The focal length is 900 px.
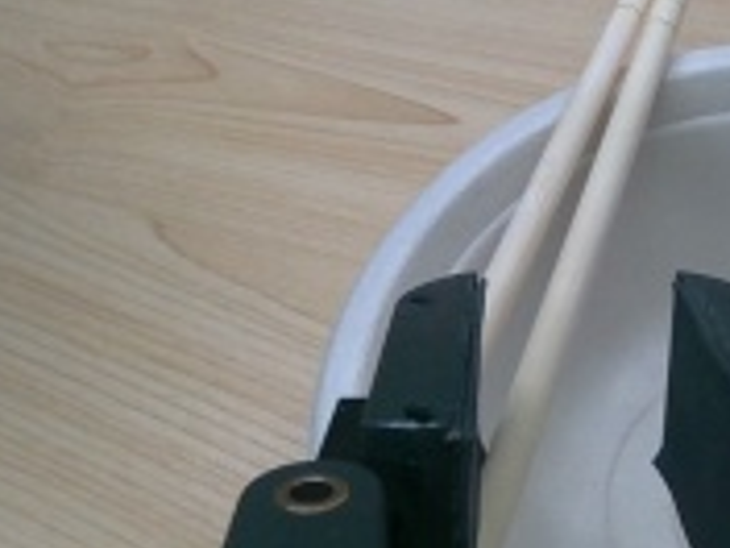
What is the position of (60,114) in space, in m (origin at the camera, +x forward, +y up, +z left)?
(0.257, 0.043, 0.080)

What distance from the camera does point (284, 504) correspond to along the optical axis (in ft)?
0.230

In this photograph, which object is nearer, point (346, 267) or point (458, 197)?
point (458, 197)

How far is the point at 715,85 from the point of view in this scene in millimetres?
150

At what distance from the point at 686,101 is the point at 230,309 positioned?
4.10 inches

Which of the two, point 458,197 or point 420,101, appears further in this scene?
point 420,101

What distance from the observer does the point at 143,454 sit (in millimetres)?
183

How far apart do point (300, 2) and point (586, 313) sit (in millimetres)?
147

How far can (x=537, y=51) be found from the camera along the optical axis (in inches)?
8.94

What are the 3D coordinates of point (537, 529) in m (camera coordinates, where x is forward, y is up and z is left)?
(0.147, -0.043, -0.029)

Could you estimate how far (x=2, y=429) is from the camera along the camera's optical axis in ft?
0.643

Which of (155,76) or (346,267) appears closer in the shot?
(346,267)

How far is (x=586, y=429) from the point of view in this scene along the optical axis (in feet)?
0.509

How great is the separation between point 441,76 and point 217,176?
6.1 centimetres

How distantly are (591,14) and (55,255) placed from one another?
146 millimetres

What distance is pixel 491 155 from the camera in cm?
14.0

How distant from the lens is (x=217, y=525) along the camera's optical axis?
16.9 cm

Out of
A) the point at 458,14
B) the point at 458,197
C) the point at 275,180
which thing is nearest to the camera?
the point at 458,197

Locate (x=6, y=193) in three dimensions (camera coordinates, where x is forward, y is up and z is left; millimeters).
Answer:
(242, 20, 89)

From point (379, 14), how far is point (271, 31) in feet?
0.100

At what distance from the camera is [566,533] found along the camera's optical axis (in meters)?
0.147

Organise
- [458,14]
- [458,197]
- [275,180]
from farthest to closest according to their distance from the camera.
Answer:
[458,14] > [275,180] > [458,197]

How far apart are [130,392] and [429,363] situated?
123mm
